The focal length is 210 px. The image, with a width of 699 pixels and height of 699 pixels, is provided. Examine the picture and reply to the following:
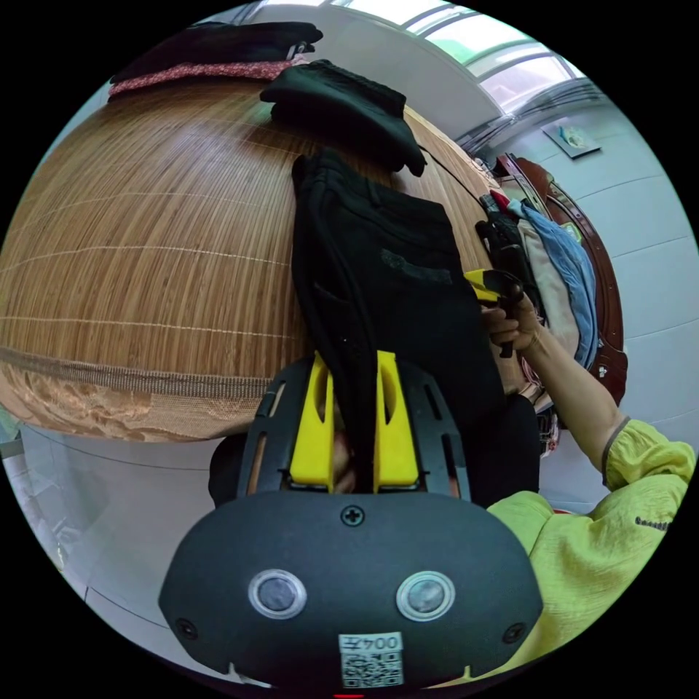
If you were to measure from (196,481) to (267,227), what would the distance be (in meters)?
1.036

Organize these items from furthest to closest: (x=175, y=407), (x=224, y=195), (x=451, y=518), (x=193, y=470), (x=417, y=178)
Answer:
(x=193, y=470) → (x=417, y=178) → (x=224, y=195) → (x=175, y=407) → (x=451, y=518)

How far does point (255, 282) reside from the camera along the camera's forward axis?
0.224 m

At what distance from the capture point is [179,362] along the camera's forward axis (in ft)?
0.551

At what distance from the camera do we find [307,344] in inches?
9.58

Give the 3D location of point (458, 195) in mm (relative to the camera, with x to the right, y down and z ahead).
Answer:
(494, -737, 696)

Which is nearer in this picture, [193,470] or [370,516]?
[370,516]

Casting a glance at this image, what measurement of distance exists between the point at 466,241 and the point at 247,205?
2.264 feet

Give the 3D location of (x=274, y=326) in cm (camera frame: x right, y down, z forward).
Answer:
(-8.8, -3.4, 22.8)

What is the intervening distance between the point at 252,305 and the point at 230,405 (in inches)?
4.52

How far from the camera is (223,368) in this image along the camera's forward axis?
192 millimetres

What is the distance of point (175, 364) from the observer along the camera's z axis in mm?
165

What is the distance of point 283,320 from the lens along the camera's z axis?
23.5 centimetres

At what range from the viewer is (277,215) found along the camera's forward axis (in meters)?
0.251

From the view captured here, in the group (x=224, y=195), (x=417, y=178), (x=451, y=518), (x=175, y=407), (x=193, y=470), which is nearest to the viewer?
(x=451, y=518)

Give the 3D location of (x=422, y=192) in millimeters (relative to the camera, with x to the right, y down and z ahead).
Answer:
(227, -516, 505)

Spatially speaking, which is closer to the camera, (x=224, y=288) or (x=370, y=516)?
(x=370, y=516)

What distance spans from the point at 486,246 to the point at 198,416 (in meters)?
1.060

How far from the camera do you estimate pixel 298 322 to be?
24.4 cm

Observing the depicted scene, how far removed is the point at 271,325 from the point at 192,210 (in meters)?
0.209

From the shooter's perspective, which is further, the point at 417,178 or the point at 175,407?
the point at 417,178

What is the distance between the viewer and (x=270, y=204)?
24.8 cm

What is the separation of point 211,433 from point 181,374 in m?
0.091
